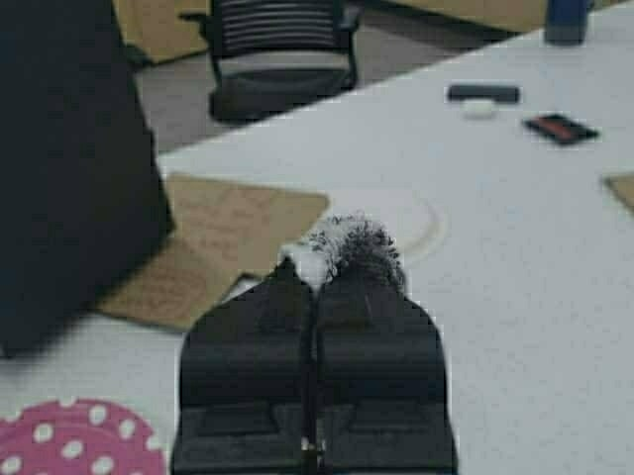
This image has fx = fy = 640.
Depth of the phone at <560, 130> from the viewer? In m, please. 0.964 meters
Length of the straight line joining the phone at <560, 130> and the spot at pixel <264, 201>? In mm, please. 468 millimeters
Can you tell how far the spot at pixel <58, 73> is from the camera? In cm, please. 60.3 centimeters
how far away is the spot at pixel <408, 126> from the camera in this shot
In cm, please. 103.3 centimeters
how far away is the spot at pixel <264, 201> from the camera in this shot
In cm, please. 83.1 centimeters
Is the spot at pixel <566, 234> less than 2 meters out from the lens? Yes
